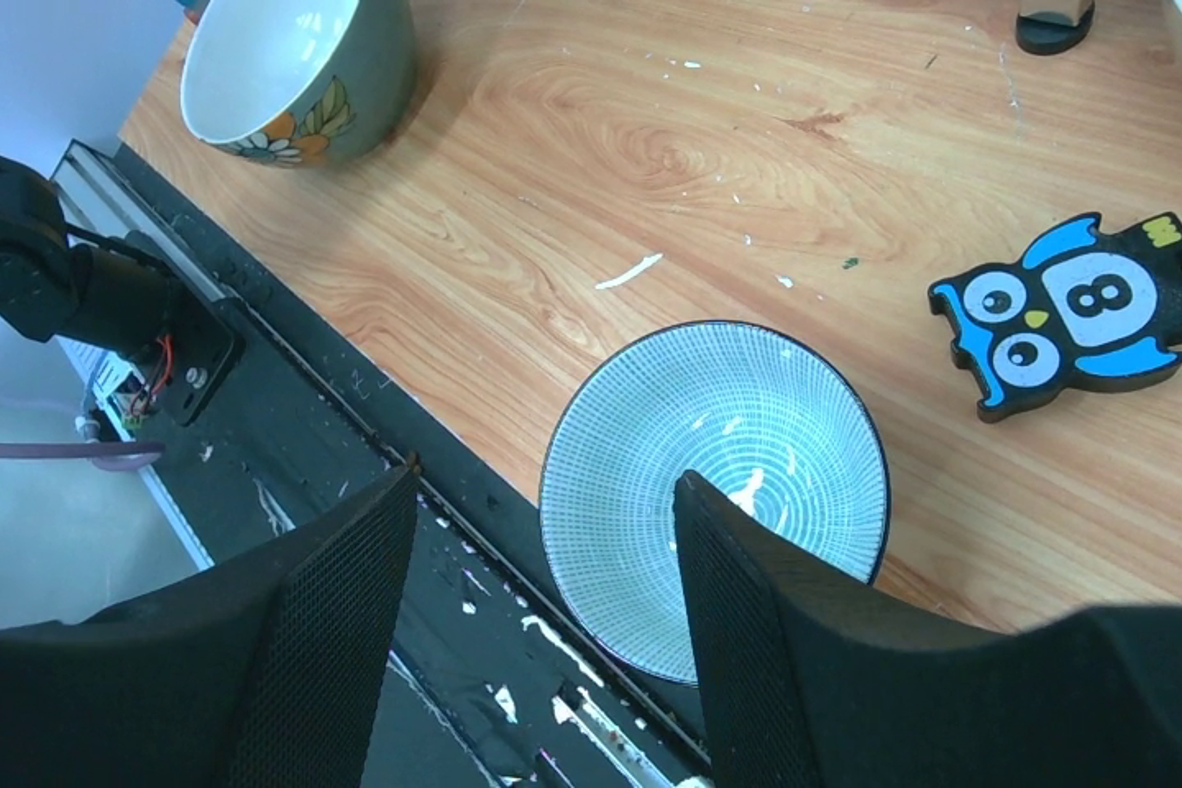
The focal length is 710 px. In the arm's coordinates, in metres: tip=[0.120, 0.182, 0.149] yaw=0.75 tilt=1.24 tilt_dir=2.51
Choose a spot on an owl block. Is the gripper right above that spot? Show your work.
Owl block: at (1067, 319)
Spot straight below the gripper: (740, 546)
Error right in the picture ≈ 0.113 m
Error up in the picture ≈ 0.060 m
Picture right, in the arm's axes = (cos(yaw), sin(yaw)) = (cos(0.75), sin(0.75)) = (0.732, 0.682)
Picture up, in the arm's axes = (-sin(yaw), cos(yaw)) = (-0.682, 0.732)
Move = error right × picture right + error up × picture up = 0.113 × (0.732, 0.682) + 0.060 × (-0.682, 0.732) = (0.042, 0.121) m
Target = tip + move = (0.120, 0.182) + (0.042, 0.121) = (0.162, 0.303) m
Distance to move = √(0.042² + 0.121²) = 0.128 m
Lined up (within 0.02 m)? 0.128 ≥ 0.02, so no
